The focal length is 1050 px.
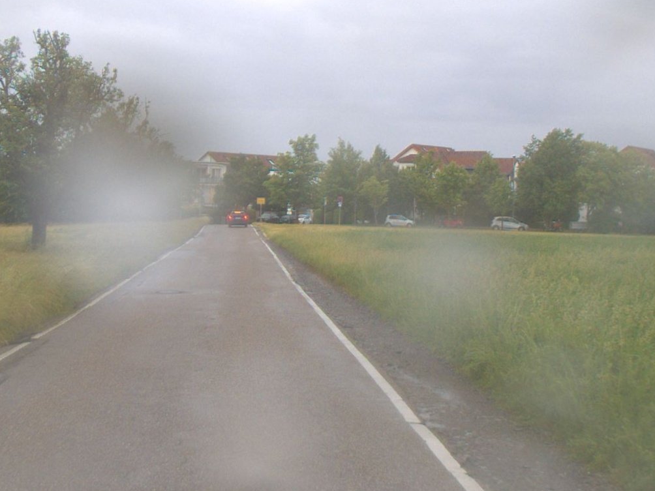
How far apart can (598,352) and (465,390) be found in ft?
6.10

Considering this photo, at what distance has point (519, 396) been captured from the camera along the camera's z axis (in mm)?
9545

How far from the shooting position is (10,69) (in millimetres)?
39998

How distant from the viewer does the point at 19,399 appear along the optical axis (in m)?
9.08

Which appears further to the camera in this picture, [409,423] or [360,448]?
[409,423]

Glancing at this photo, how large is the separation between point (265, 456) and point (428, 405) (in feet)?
8.92

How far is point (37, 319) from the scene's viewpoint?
50.3 ft

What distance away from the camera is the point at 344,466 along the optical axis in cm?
683

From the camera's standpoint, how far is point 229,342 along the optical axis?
1322cm

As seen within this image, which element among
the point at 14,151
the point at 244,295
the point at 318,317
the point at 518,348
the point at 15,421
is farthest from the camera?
the point at 14,151

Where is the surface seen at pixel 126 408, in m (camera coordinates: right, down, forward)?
(-1.66, 1.28, 8.61)

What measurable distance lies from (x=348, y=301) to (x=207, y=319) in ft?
14.8

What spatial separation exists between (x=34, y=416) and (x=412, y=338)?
275 inches

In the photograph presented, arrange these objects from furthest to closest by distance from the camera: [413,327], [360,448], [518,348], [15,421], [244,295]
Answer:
[244,295]
[413,327]
[518,348]
[15,421]
[360,448]

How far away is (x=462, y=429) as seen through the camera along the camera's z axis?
8.42m

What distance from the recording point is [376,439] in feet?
25.4

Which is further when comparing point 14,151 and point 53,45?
point 53,45

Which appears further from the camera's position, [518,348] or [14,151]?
[14,151]

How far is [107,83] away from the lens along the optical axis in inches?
1494

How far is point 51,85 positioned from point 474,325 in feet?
98.2

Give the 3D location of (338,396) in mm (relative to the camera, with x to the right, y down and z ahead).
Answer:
(94, 1301, 9601)

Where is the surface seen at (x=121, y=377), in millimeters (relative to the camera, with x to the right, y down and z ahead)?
(-2035, 1243, 10299)

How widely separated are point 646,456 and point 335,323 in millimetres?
9530
